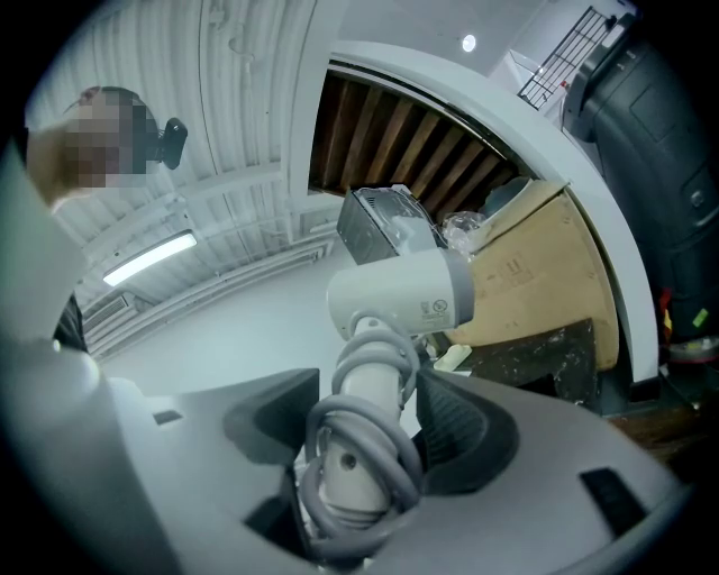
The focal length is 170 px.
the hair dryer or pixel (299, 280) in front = hair dryer
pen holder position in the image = not in this picture
